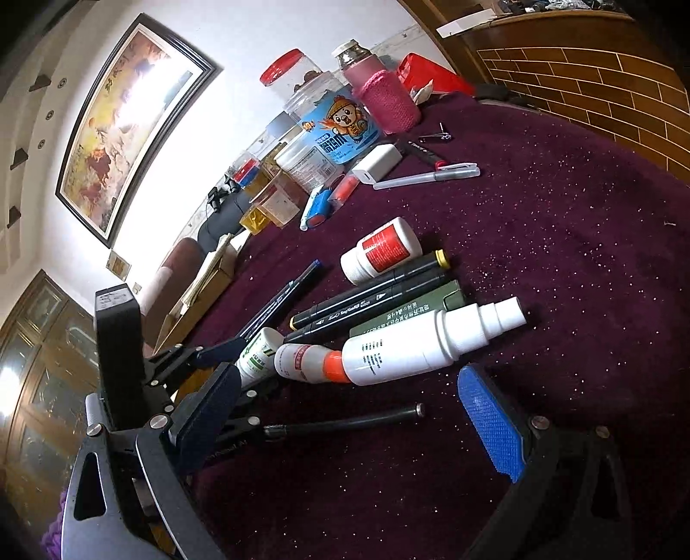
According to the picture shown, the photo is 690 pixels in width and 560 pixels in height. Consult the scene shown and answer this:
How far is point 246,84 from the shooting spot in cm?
117.3

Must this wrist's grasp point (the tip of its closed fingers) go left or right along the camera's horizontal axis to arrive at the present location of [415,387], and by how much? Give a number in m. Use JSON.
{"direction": "right", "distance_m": 0.037}

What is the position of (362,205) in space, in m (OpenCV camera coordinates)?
(0.019, -0.106, 0.314)

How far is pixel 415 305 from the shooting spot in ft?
0.509

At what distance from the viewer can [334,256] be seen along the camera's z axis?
11.15 inches

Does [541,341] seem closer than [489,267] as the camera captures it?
Yes

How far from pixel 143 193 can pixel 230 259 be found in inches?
69.72

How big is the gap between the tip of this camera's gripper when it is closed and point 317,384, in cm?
7.0

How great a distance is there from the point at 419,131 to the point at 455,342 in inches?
13.62

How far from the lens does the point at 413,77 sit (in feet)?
2.424

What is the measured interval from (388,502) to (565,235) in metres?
0.179

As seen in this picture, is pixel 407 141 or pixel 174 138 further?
pixel 174 138

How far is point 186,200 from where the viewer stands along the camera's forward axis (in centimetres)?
163.4

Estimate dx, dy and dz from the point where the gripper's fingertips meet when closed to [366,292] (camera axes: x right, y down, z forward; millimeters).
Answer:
(13, -36, 58)

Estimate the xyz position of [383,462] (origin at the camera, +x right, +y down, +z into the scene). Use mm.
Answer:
(20, 91, 119)

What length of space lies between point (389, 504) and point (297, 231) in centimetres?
39.0

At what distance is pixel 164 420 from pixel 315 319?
15.7cm

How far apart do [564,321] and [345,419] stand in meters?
0.134

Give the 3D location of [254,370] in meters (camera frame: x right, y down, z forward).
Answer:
(-0.073, 0.063, 0.196)

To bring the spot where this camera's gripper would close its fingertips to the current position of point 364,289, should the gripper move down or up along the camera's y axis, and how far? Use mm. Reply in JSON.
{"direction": "up", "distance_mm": 38}

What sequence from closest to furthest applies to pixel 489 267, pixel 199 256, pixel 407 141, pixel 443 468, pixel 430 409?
pixel 443 468
pixel 430 409
pixel 489 267
pixel 407 141
pixel 199 256

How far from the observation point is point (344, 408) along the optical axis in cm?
15.9

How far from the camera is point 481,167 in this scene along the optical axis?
0.664 ft

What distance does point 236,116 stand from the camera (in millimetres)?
1309

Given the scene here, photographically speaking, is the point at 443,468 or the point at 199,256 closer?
the point at 443,468

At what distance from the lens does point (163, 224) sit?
1724 mm

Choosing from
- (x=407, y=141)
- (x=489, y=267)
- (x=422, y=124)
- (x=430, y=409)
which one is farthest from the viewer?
(x=422, y=124)
